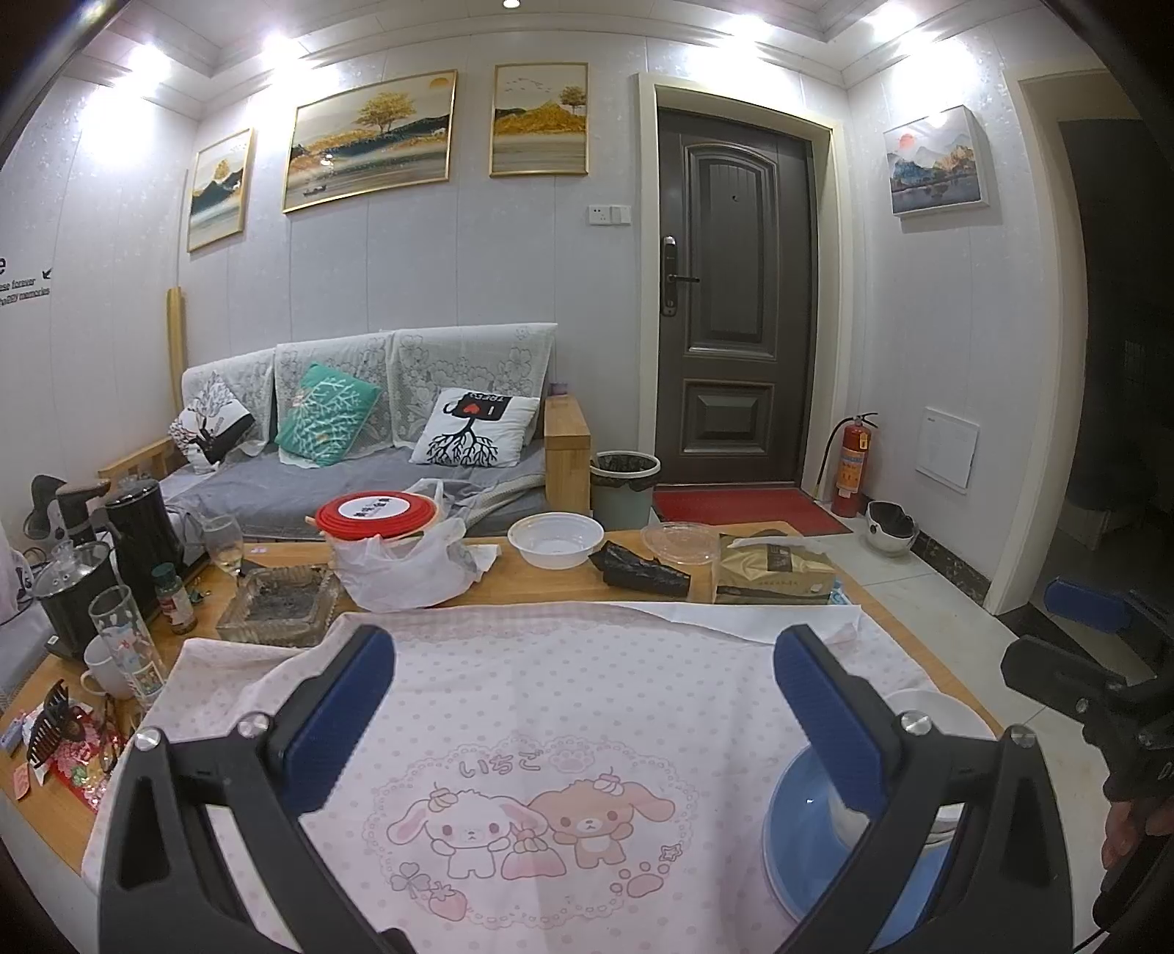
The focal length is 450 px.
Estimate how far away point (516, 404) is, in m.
1.605
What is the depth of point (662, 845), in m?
0.258
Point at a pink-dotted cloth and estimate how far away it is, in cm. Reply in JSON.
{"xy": [560, 776], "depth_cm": 32.3}
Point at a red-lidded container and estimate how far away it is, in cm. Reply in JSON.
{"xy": [389, 514], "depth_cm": 55.3}
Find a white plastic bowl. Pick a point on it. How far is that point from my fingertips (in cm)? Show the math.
Where the fingertips would meet: pixel (585, 614), depth ≈ 13.1 cm
White plastic bowl: pixel (536, 531), depth ≈ 71.6 cm
Ahead = object depth - fingertip depth = 71.6 - 13.1 = 58.5 cm
Right of the fingertips ≈ -8.0 cm
Down from the fingertips ≈ 2.1 cm
Total distance = √(ahead² + right² + down²) = √(58.5² + (-8.0)² + 2.1²) = 59.1 cm
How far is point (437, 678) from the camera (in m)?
0.428
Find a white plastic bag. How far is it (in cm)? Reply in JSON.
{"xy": [434, 568], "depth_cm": 50.5}
